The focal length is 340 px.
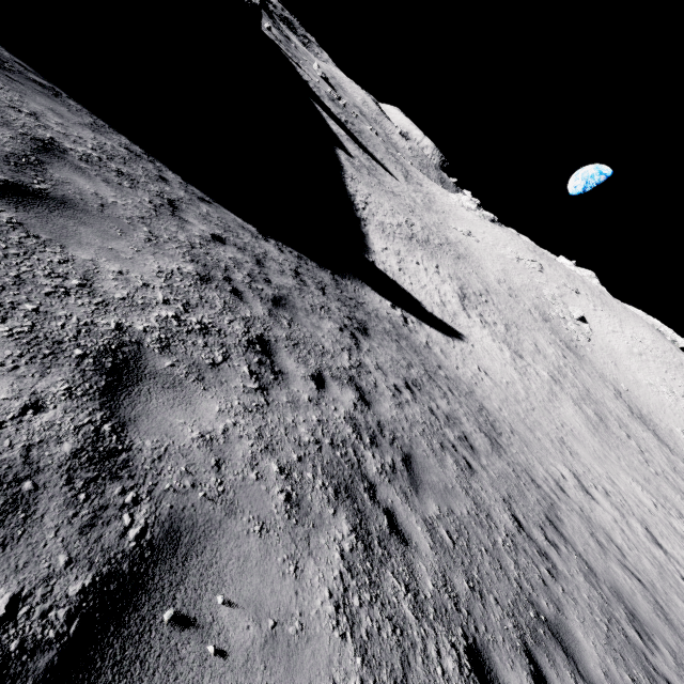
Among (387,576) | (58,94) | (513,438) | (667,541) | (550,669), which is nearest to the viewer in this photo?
(387,576)

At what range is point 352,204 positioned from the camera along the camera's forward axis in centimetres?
3119

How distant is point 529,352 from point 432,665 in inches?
1218

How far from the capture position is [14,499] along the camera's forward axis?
1.69 metres

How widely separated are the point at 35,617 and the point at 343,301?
36.0 feet

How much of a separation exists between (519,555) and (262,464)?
4.83 metres

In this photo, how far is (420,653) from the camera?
2658 millimetres

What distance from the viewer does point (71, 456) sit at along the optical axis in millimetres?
2018

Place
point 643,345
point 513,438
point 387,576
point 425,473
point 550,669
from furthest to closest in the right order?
point 643,345, point 513,438, point 425,473, point 550,669, point 387,576

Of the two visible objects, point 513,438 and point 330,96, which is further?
point 330,96

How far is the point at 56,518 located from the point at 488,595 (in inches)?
171

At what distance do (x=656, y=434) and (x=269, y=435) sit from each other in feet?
149

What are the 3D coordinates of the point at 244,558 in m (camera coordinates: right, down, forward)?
(-0.65, 1.44, 2.27)

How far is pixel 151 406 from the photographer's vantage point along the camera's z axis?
270 cm

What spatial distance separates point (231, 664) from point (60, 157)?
20.5ft

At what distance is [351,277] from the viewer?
1742 centimetres

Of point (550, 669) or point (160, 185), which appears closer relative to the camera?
point (550, 669)

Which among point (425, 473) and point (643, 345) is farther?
point (643, 345)

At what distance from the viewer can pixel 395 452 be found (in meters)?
5.26

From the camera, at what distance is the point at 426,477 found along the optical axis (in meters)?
5.33

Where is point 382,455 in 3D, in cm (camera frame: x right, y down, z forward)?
(57, 162, 486)

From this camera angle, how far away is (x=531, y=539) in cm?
627

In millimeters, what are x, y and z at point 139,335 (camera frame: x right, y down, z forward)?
(-1921, -66, 3244)
